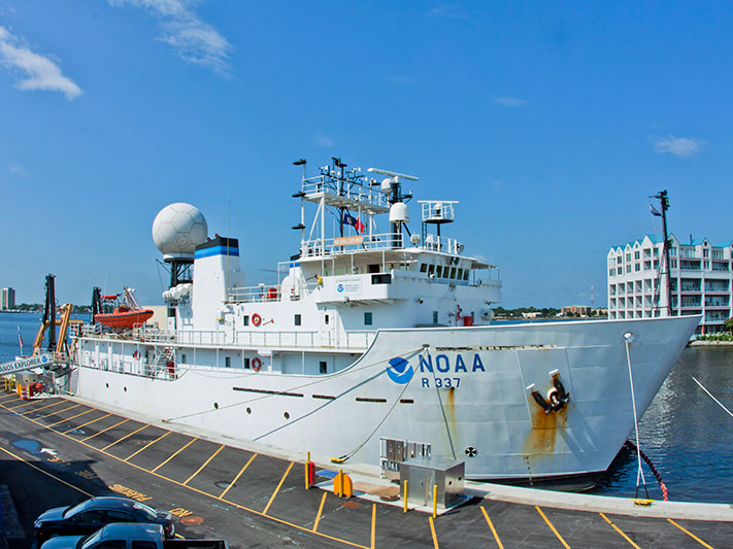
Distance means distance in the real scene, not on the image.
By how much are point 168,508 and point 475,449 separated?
352 inches

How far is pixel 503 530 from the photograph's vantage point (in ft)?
40.6

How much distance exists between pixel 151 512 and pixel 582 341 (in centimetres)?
1232

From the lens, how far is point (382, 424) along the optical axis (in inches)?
667

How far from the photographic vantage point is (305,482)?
15.9m

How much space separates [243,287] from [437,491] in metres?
13.4

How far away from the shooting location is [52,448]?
68.8 feet

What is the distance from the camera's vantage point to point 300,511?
14.0 m

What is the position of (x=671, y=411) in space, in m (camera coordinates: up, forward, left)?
(-8.91, 34.24, -19.81)

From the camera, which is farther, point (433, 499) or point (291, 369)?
point (291, 369)

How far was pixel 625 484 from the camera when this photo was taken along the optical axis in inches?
801

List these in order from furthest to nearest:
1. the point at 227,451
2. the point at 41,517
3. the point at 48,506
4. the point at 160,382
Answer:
the point at 160,382 > the point at 227,451 > the point at 48,506 > the point at 41,517

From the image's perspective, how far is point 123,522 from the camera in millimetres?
11459

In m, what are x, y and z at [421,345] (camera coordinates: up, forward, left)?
(-2.19, 16.12, -1.67)

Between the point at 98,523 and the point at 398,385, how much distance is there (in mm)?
8753

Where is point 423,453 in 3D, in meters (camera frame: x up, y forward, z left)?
(-5.46, 15.98, -1.72)

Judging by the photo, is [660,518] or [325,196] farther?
[325,196]

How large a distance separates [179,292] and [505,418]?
18357mm

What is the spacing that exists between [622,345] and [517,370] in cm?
318

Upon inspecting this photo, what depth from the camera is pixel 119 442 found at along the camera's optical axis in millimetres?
21563

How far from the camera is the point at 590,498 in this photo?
13881mm

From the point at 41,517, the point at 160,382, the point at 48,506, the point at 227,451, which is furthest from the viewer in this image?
the point at 160,382

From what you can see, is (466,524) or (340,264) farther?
(340,264)
